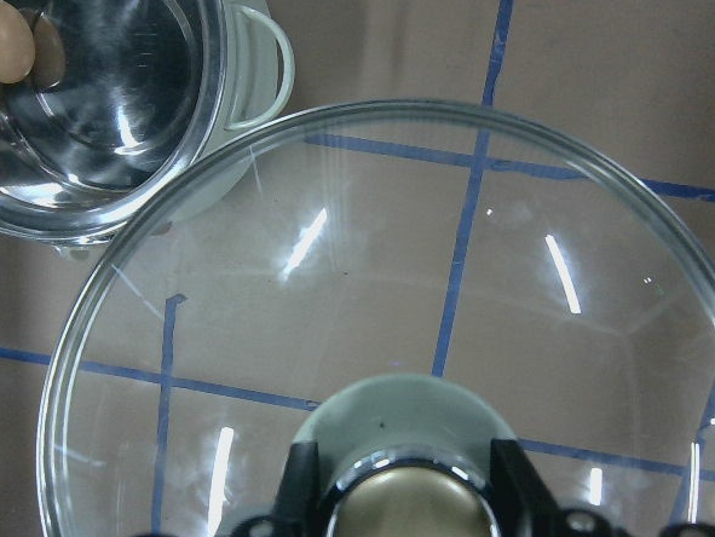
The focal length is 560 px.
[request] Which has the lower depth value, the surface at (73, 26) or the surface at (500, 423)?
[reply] the surface at (500, 423)
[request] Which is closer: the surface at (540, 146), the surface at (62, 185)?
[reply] the surface at (540, 146)
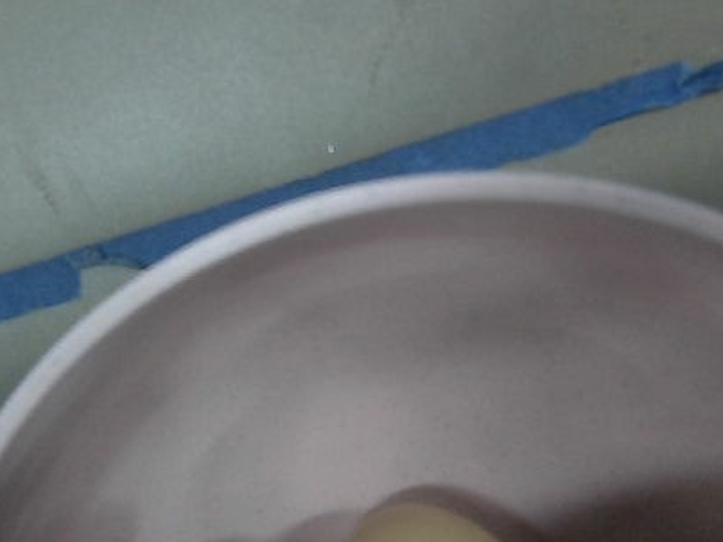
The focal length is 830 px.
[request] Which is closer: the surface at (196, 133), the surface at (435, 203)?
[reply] the surface at (435, 203)
